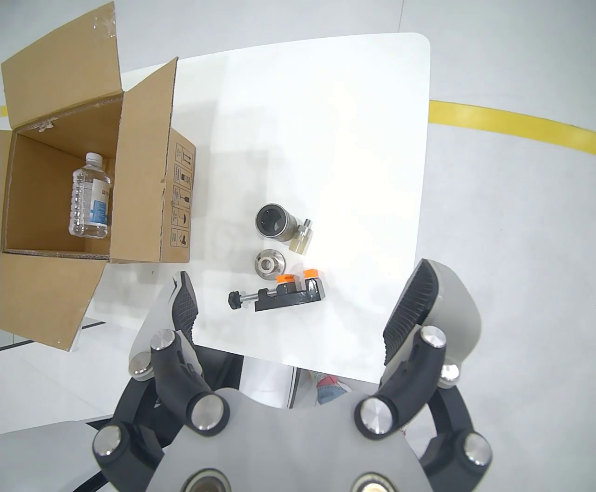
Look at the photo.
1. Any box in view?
Yes.
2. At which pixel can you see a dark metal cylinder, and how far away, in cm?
274,223, 35.4 cm
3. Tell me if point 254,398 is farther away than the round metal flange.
Yes.
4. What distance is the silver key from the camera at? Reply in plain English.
I can't spot any silver key.
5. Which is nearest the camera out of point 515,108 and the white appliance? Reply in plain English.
I can't find the white appliance in this picture.
